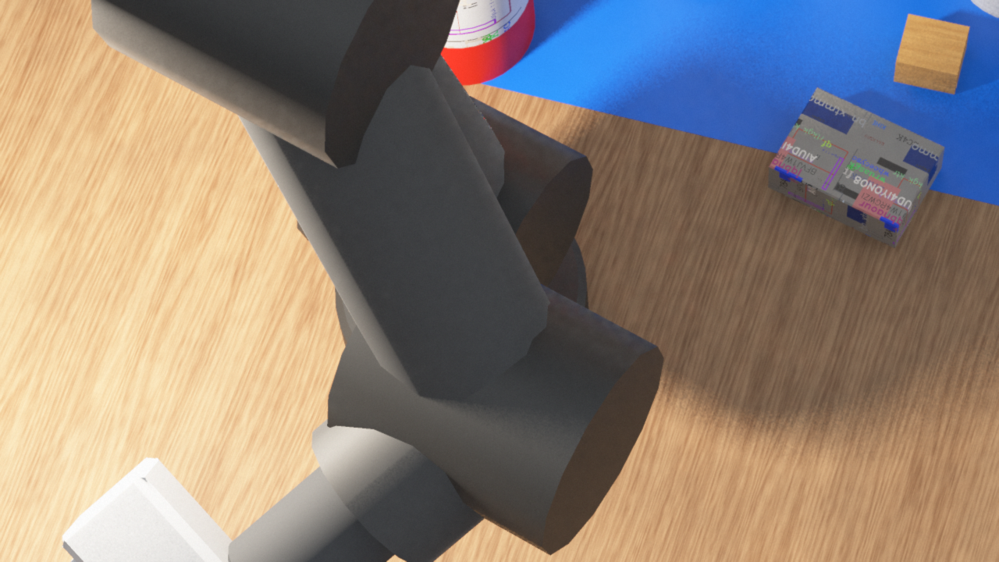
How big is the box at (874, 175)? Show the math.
Actual size ≈ 7.6 cm
Edge pixels: (788, 134), (923, 199)
Size in the image = √((923 − 788)² + (199 − 134)²) = 150 px
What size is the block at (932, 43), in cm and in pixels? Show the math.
Actual size ≈ 3.5 cm
Edge pixels: (923, 87), (938, 20)
Size in the image = √((938 − 923)² + (87 − 20)²) = 69 px
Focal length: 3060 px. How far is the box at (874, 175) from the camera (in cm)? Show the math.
Distance = focal length × actual size / size in the image = 3060 × 7.6 / 150 = 155.0 cm
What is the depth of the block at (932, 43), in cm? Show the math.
Distance = focal length × actual size / size in the image = 3060 × 3.5 / 69 = 155.2 cm
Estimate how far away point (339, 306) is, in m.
1.524
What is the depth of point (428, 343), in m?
1.200
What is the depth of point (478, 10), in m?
1.545
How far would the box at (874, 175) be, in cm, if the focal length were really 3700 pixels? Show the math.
Distance = focal length × actual size / size in the image = 3700 × 7.6 / 150 = 187.5 cm
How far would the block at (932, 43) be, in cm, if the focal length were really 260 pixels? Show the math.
Distance = focal length × actual size / size in the image = 260 × 3.5 / 69 = 13.2 cm
